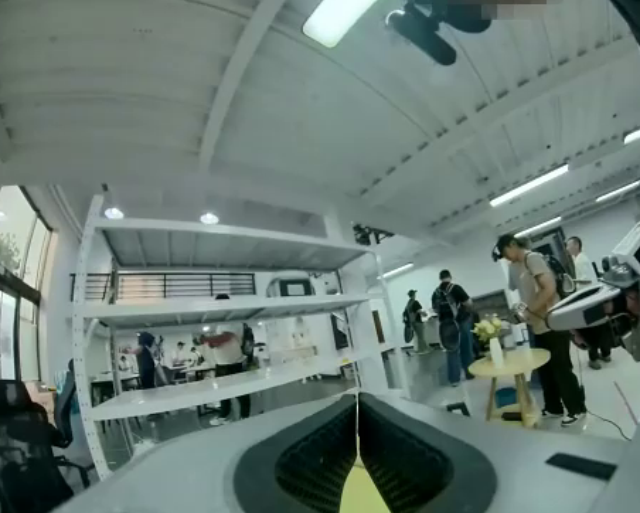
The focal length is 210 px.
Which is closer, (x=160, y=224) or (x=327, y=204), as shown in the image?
(x=160, y=224)

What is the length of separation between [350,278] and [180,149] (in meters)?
2.028

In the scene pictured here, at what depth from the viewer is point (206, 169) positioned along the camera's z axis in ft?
5.832

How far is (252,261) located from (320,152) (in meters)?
1.258

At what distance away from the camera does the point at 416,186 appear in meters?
2.747

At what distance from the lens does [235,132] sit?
5.606ft

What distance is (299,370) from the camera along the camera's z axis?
1109mm

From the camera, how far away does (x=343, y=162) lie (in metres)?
2.251

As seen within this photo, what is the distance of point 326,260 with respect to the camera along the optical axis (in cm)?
192.2

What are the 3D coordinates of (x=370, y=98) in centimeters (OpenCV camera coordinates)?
(36.6, -130.8, 156.4)

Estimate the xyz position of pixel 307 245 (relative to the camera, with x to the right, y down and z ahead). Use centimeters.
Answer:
(-8.7, -7.8, 156.5)

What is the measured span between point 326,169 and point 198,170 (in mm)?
1263

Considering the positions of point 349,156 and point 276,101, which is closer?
point 276,101

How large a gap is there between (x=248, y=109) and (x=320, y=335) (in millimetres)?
3834

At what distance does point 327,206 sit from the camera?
251.2 cm

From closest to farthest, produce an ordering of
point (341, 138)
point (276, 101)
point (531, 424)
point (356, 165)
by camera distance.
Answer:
point (531, 424)
point (276, 101)
point (341, 138)
point (356, 165)

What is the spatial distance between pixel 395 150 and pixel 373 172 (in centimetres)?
37.7

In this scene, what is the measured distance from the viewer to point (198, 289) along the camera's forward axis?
20.375ft

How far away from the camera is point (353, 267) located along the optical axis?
2.310m

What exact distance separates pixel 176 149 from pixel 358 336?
2.436 m

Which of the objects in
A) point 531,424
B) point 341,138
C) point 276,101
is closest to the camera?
point 531,424

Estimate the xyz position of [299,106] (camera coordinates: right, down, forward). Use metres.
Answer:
(-0.189, -1.196, 1.595)

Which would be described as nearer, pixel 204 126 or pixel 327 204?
pixel 204 126
